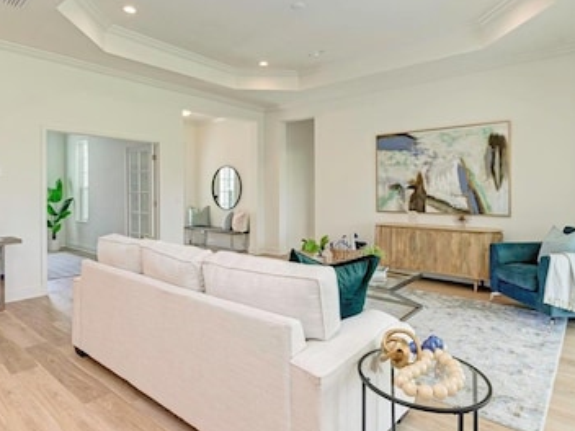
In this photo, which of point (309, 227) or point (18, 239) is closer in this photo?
point (18, 239)

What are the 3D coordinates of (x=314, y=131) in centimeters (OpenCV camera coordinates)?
(47, -151, 678)

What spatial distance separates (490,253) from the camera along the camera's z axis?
13.5ft

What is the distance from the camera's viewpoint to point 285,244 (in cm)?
729

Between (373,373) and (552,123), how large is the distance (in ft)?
13.7

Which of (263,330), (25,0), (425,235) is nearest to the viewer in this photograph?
(263,330)

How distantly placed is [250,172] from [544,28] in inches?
195

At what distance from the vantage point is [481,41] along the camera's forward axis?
4.12m

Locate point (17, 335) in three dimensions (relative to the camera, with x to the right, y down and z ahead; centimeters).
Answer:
(-223, 97, 326)

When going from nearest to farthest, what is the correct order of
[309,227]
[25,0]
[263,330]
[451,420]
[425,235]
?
[263,330]
[451,420]
[25,0]
[425,235]
[309,227]

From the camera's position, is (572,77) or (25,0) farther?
(572,77)

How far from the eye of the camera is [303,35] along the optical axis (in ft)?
14.2

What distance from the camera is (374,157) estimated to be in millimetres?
5795

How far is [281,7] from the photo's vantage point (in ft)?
11.9

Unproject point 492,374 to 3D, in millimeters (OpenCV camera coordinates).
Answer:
(1331, 1020, 2627)

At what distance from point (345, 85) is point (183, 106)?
2.44 m

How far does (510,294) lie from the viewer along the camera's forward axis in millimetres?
3847

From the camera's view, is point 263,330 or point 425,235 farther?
point 425,235

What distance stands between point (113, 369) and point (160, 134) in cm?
376

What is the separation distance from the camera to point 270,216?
7.31 metres

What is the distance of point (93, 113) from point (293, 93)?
292cm

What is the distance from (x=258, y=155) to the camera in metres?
7.17

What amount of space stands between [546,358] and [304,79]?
14.7ft
